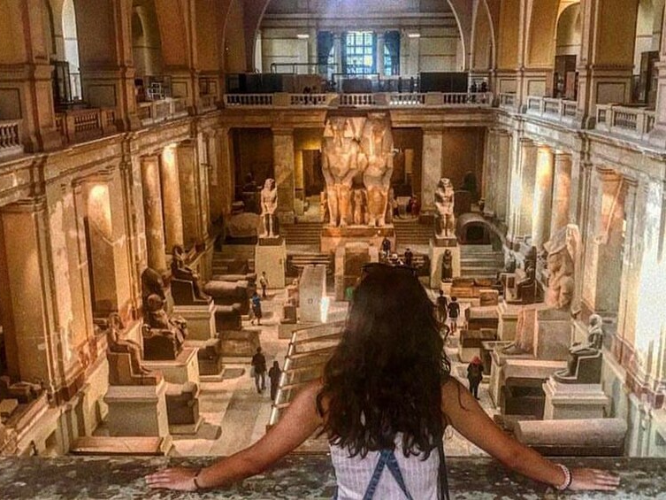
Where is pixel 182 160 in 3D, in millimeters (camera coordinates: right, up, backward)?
(-4856, 2889, -24705)

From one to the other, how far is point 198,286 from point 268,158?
52.0 feet

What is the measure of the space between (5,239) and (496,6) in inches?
824

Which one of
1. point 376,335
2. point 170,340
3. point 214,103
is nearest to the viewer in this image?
point 376,335

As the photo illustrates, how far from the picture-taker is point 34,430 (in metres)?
12.2

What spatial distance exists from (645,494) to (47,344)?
1199 cm

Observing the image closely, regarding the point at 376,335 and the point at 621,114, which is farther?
the point at 621,114

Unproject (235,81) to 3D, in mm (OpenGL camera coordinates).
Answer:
(-3908, 6761, -30659)

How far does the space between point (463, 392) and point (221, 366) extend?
15.7 m

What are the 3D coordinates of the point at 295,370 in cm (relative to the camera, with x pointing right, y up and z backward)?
(-74, -241, -1524)

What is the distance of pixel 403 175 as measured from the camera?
118 feet

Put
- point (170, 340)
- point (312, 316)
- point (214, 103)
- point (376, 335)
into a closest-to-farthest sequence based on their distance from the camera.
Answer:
point (376, 335), point (170, 340), point (312, 316), point (214, 103)

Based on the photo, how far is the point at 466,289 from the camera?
22.7m

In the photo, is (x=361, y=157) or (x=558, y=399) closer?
(x=558, y=399)

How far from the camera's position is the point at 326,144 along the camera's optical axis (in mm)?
22724

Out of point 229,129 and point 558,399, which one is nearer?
point 558,399

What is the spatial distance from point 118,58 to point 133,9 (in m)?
13.6

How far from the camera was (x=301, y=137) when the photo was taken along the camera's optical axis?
34229 mm

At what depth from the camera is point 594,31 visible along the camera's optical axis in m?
16.6

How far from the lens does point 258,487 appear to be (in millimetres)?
2967

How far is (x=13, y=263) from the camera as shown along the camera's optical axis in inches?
508

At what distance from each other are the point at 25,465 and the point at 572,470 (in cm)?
223

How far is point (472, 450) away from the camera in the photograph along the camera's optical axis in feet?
44.1
